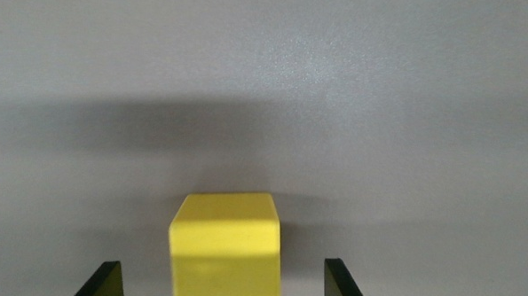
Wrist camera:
Gripper-frame vertical error to the block? Use inches.

0.8 inches up

